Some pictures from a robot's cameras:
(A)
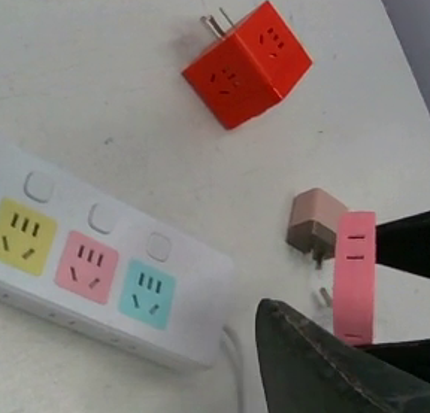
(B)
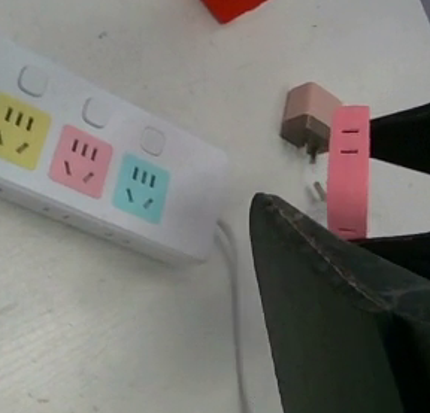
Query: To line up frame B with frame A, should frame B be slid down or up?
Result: down
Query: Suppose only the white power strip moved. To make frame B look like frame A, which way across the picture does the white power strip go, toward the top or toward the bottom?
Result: toward the bottom
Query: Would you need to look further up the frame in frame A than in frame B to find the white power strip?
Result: no
